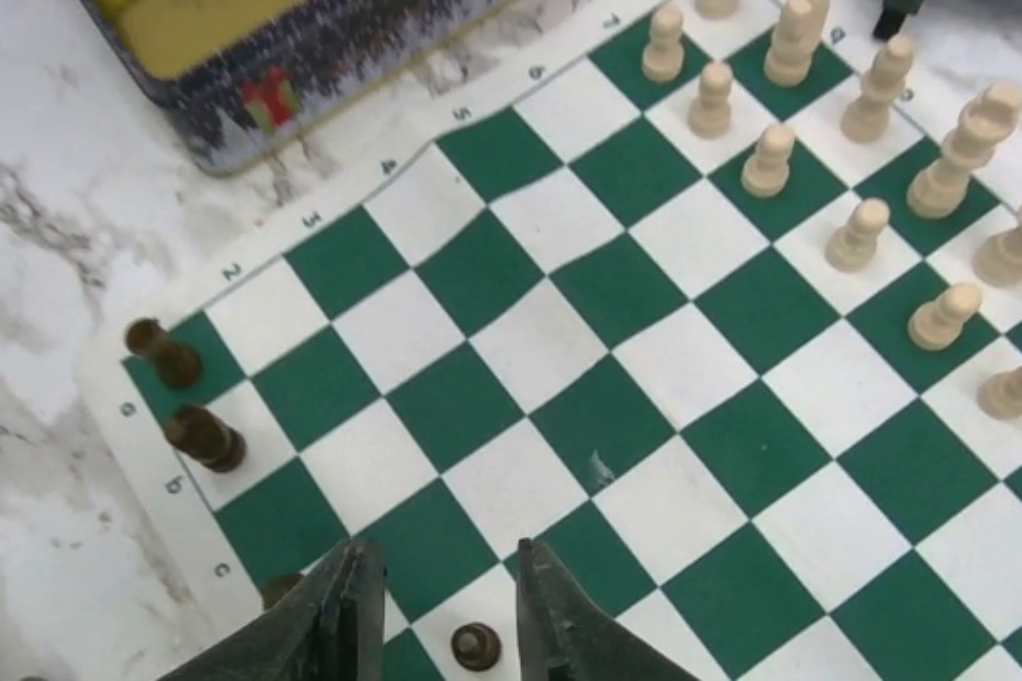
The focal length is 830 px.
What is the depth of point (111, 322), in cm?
32.5
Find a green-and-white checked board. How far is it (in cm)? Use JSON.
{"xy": [536, 343], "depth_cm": 30.0}
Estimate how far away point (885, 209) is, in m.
0.270
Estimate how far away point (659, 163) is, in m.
0.315
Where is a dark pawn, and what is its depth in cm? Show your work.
Pixel: (177, 362)
Endpoints: (133, 323), (195, 381)
Span in the image = sqrt((195 - 133)^2 + (381 - 323)^2) = 85 px
True span ≈ 3.1 cm
Depth = focal length * true span / span in the image = 830 * 3.1 / 85 = 30.3 cm
